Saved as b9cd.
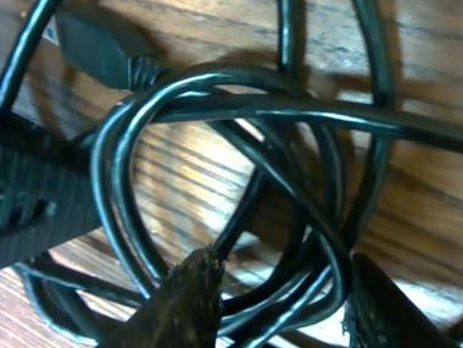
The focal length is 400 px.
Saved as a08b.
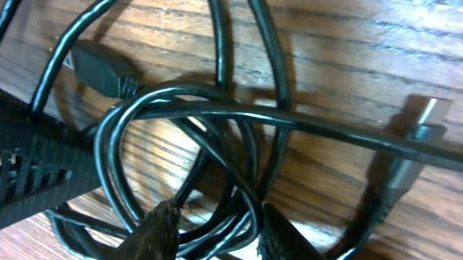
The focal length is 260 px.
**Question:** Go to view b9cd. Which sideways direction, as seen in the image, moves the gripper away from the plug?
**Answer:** right

